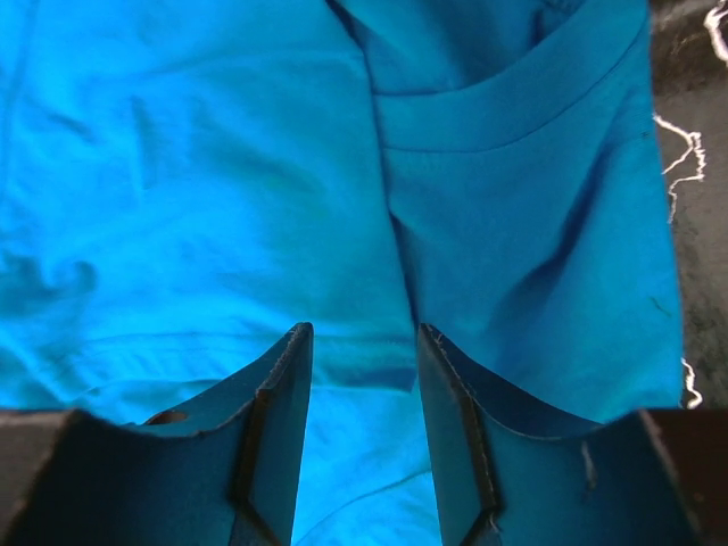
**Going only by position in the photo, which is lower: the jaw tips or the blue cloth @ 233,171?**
the jaw tips

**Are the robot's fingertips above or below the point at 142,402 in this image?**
above

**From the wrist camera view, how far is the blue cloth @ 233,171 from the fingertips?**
approximately 71 millimetres

